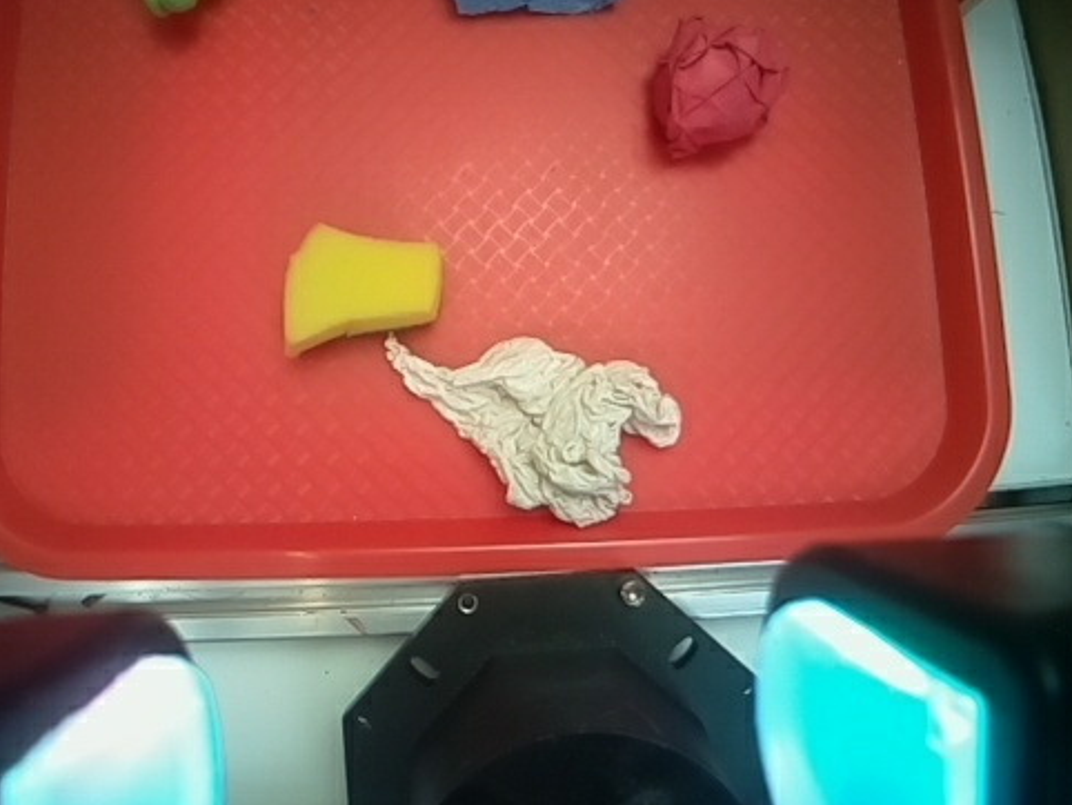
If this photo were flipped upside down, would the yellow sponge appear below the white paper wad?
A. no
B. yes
B
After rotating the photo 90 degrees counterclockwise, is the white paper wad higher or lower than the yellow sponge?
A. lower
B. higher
B
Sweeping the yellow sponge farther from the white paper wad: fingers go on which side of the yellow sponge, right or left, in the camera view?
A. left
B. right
B
